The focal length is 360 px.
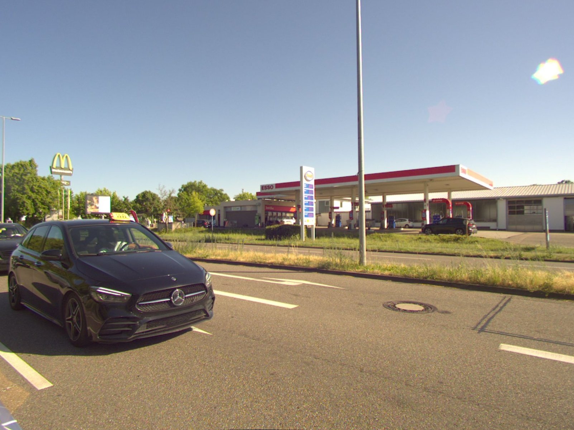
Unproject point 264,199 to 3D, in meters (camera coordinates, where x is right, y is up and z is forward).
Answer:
(-3.55, 2.40, 56.42)

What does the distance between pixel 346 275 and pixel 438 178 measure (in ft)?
93.2

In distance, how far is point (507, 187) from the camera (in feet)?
192

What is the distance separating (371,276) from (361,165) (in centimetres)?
293

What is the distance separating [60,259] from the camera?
453 cm

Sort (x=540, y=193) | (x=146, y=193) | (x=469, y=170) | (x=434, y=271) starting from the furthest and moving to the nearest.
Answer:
(x=146, y=193)
(x=540, y=193)
(x=469, y=170)
(x=434, y=271)

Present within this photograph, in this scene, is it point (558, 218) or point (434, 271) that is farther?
point (558, 218)

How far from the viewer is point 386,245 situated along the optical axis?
26365 millimetres

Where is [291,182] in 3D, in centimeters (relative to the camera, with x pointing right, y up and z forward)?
(50, 371, 4276)

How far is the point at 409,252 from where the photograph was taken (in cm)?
2111

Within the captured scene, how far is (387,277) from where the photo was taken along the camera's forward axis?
8783 mm

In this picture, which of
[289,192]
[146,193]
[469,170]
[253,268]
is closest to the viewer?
[253,268]

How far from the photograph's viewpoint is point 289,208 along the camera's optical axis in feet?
198

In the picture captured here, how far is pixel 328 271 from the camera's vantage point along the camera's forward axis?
9755 millimetres

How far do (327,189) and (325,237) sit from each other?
29.9 feet

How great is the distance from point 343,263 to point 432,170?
26.0 metres

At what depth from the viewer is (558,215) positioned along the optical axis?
46682mm

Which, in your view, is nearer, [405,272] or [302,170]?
[405,272]

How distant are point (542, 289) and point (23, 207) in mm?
93644

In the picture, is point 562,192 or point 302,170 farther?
point 562,192

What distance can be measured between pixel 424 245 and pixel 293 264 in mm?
16805

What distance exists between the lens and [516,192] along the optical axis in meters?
52.1

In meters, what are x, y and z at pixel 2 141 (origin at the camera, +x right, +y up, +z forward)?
(-23.83, 6.00, 28.53)
